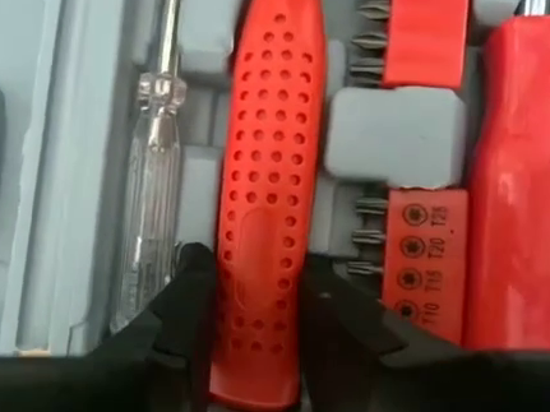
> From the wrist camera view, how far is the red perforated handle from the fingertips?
3.3 cm
